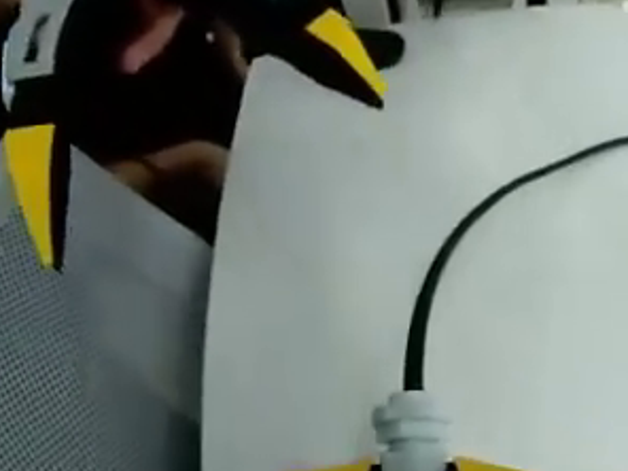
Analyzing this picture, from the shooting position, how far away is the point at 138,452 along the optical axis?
23.8 cm

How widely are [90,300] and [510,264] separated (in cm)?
26.0

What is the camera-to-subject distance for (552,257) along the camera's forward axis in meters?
0.245

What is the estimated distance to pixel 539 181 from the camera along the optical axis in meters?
0.284

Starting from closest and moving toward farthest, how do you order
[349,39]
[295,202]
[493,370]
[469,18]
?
[349,39], [493,370], [295,202], [469,18]

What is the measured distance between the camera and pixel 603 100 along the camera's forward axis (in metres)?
0.318

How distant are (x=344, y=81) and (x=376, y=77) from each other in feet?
0.048

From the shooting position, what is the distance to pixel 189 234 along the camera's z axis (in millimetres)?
336

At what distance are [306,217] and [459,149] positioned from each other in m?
0.126

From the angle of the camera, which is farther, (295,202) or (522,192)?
(295,202)

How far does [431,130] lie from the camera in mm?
345

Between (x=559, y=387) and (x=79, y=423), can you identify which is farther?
(x=79, y=423)

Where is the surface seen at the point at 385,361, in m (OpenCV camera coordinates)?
(0.038, 0.069, 0.238)

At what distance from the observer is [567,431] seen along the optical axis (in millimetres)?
182

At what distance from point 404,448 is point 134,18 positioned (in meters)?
0.218

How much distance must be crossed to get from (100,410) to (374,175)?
24.9cm

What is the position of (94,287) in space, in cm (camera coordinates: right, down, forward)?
(-14.1, 3.1, 26.1)

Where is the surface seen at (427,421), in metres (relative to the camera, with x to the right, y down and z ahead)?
(0.029, 0.050, 0.111)

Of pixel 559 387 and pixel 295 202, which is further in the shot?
pixel 295 202

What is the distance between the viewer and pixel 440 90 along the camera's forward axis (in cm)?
37.8

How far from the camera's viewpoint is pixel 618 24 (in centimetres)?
39.2

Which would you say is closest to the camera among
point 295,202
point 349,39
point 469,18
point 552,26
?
point 349,39

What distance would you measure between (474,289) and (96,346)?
232 mm
